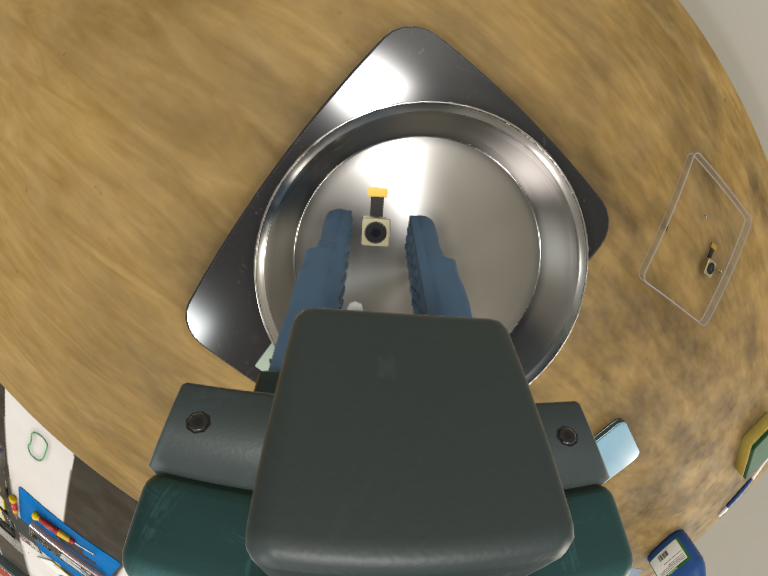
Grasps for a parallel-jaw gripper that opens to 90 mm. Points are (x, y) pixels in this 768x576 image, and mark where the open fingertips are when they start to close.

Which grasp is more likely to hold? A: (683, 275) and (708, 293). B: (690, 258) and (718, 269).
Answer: B

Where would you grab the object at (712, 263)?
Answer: [[691, 259], [717, 272]]

